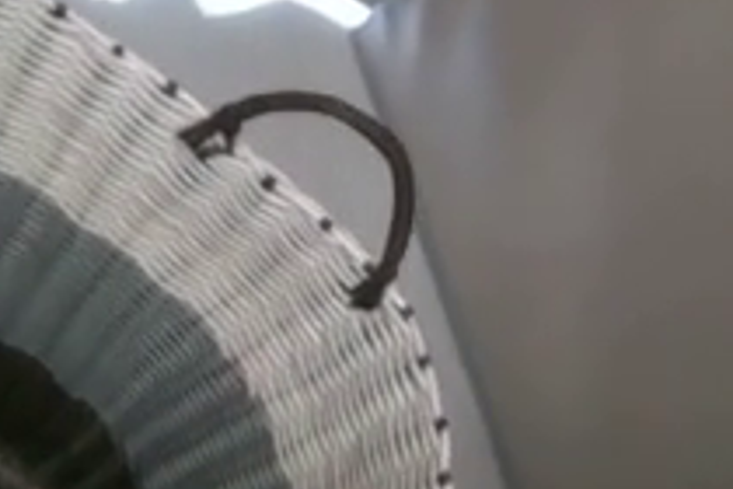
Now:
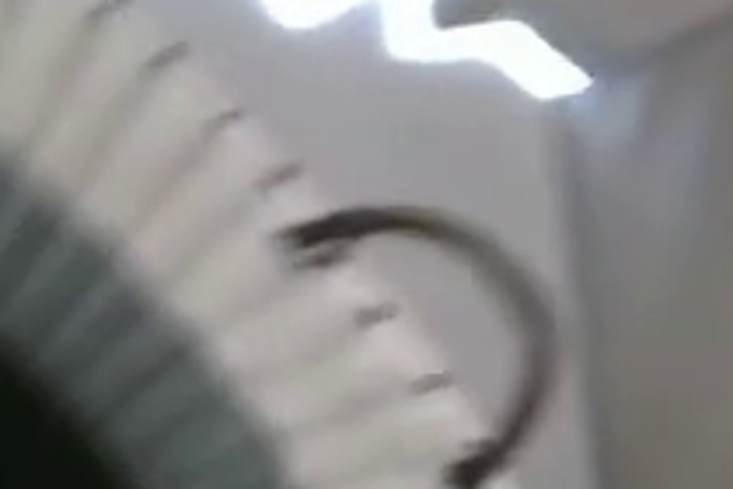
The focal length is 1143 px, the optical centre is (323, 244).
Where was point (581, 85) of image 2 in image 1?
[366, 12]
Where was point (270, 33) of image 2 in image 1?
[95, 3]
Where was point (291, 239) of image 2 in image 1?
[188, 138]
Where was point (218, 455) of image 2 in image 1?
[154, 349]
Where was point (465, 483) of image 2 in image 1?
[364, 302]
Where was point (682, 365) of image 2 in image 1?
[505, 229]
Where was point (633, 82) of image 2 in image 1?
out of view
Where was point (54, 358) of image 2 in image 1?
out of view
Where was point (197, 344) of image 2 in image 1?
[119, 255]
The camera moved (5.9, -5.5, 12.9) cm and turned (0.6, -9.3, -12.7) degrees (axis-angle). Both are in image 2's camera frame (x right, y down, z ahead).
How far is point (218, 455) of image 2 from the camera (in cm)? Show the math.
In image 1: (154, 349)
Lens distortion: small
With the camera's turn undone = (154, 349) rotated by (-0.6, 9.3, 12.7) degrees = (319, 341)
Parallax in y = 341 - 455 = -114 px
Pixels from centre = 341 - 244 = 97 px
Depth = (focal length * move down - pixels from centre * move ahead) / parallax = (1143 * (-5.5) - 97 * 12.9) / (-114) = (-6286.5 - 1251.3) / (-114) = -7537.8 / (-114) = 66.1 cm
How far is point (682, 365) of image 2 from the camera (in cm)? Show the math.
In image 1: (505, 229)
Lens distortion: small
With the camera's turn undone = (505, 229) rotated by (-0.6, 9.3, 12.7) degrees = (698, 304)
Parallax in y = 304 - 365 = -61 px
Pixels from centre = 304 - 244 = 60 px
Depth = (focal length * move down - pixels from centre * move ahead) / parallax = (1143 * (-5.5) - 60 * 12.9) / (-61) = (-6286.5 - 774) / (-61) = -7060.5 / (-61) = 115.7 cm
